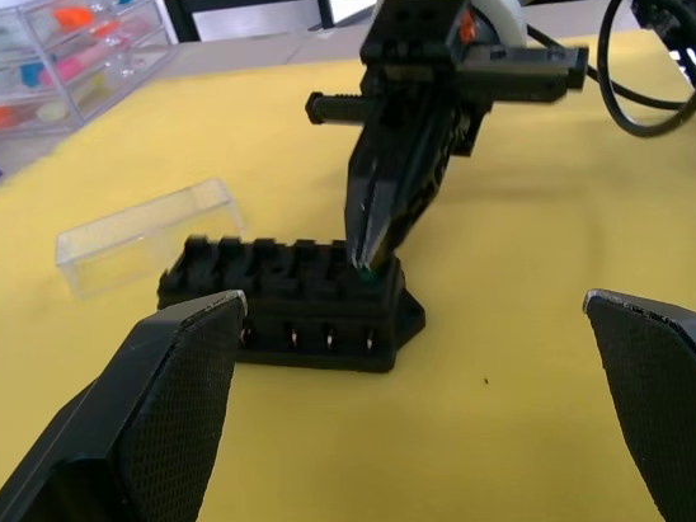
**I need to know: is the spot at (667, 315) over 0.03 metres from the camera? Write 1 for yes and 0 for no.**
1

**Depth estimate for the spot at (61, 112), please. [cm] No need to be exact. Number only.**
52

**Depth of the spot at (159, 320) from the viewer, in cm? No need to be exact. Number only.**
8

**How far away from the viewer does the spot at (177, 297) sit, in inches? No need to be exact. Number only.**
7

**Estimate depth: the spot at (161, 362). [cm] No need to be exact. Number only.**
7

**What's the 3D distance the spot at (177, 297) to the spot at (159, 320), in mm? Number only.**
111

